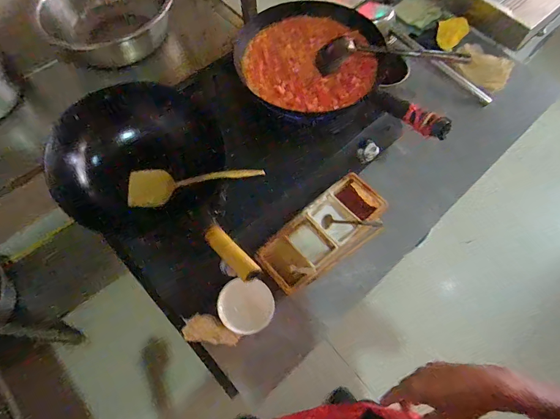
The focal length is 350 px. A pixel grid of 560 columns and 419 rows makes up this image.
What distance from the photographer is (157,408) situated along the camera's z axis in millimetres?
1422

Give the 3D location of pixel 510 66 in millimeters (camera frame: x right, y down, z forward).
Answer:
(650, -404, 984)

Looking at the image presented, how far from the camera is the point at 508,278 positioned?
2.700 ft

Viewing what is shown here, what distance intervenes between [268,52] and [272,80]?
9.4 centimetres

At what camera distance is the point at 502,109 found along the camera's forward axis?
1.020 metres

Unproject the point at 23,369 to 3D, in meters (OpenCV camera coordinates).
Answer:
(-0.819, 0.511, 1.114)

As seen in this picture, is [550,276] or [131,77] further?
[131,77]

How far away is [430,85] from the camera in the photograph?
106.5 cm

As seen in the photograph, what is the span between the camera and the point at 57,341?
1293mm

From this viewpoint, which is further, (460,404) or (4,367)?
(4,367)

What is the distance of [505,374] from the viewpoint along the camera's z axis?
1.354ft

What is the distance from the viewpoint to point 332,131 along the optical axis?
0.807m

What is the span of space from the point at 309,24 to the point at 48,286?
4.052ft

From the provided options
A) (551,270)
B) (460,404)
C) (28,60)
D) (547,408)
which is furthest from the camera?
(28,60)

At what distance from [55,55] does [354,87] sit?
2.622ft

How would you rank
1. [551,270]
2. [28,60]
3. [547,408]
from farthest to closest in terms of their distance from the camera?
[28,60]
[551,270]
[547,408]

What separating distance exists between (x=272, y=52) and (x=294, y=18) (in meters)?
0.141

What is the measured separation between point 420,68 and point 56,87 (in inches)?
41.12

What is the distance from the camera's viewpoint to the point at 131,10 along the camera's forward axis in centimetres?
97.9

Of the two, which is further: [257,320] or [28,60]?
[28,60]

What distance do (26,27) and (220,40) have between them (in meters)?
0.490

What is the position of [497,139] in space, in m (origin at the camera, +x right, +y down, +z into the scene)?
(0.698, -0.224, 1.118)

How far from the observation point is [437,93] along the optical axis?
3.487 ft
